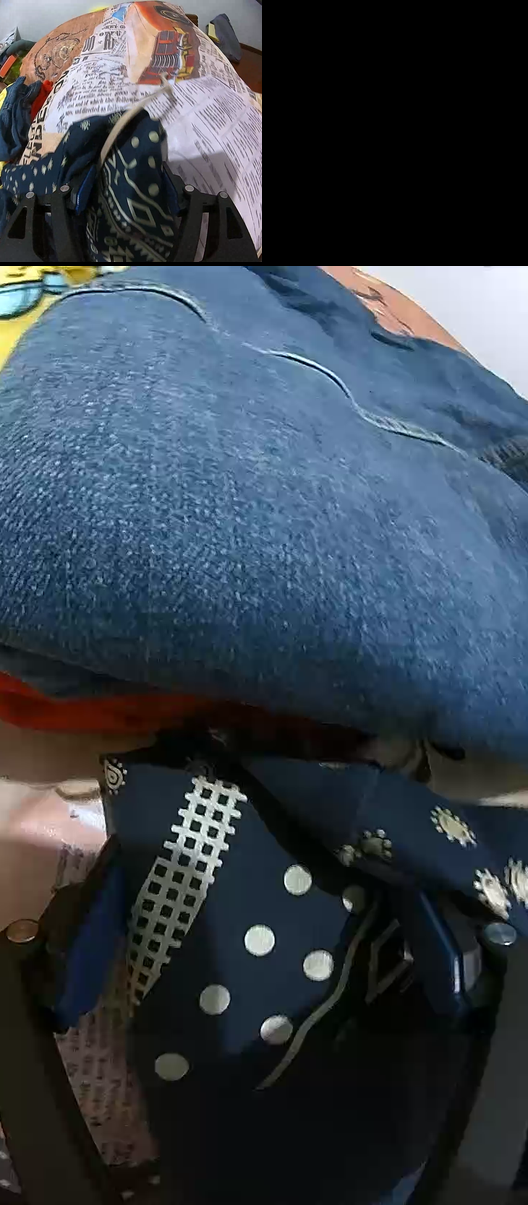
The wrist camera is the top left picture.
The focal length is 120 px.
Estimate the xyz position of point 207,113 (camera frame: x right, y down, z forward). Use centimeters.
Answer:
(8.6, -2.0, 12.1)

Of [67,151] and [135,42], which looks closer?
[67,151]

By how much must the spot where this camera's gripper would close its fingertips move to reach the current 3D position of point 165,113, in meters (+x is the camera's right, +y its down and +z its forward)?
(0.044, -0.058, 0.007)

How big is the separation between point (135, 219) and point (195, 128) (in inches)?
4.07

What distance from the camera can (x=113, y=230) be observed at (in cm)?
7.4

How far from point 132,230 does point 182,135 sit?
0.100m

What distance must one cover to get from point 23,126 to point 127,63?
264mm

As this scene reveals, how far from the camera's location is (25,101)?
8.81 inches

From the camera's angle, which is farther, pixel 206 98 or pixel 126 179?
pixel 206 98

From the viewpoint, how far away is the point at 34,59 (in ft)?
1.097

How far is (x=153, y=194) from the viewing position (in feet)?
0.257

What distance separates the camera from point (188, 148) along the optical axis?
0.115m

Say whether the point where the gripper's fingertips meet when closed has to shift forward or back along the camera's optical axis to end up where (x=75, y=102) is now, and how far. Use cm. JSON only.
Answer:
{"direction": "forward", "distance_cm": 3.4}

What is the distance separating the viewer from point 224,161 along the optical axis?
0.307 feet

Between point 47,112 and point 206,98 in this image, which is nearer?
point 206,98

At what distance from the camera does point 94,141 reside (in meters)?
0.094

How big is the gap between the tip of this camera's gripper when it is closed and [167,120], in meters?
0.068

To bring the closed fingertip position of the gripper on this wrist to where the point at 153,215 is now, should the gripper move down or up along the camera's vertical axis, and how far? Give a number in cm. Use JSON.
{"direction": "down", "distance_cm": 2.2}

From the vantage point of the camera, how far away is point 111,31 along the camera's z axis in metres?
0.248

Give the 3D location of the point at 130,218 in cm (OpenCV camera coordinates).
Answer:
(0.1, 6.3, 7.4)

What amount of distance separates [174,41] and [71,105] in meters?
0.282

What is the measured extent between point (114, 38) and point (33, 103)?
0.904ft

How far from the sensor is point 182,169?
4.34 inches

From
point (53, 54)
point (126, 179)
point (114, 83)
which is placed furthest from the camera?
point (53, 54)

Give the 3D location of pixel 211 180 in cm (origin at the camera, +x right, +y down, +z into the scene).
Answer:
(7.7, 4.7, 9.3)

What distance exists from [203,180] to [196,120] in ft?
0.206

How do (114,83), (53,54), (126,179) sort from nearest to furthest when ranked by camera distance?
(126,179) → (114,83) → (53,54)
